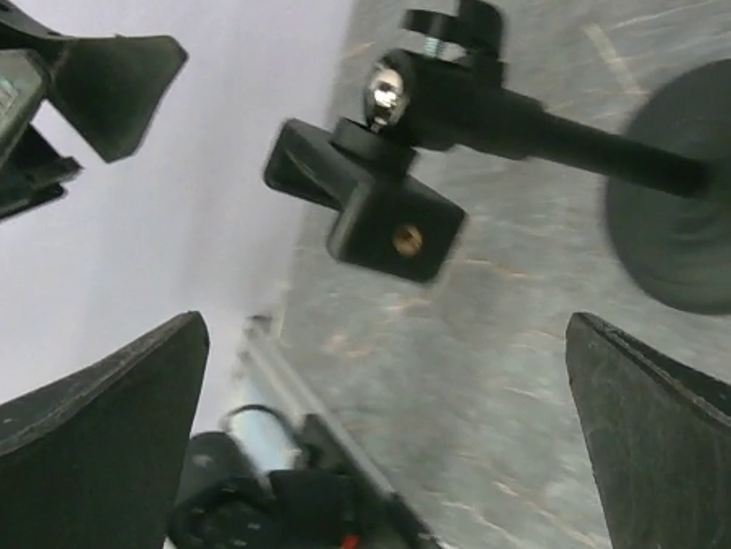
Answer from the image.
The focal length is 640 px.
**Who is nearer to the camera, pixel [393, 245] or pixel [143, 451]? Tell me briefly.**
Should be pixel [143, 451].

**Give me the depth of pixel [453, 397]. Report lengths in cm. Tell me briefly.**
Maybe 42.1 centimetres.

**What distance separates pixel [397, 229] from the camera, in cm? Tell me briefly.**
Estimated at 16.4 centimetres.

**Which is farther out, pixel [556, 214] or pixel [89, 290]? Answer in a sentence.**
It's pixel [89, 290].

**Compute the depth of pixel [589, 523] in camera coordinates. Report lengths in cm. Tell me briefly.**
Estimated at 31.5 centimetres.

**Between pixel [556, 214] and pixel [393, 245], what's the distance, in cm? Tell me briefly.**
~21.8 centimetres

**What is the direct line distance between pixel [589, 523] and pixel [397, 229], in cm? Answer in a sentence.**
I get 22.7 centimetres.

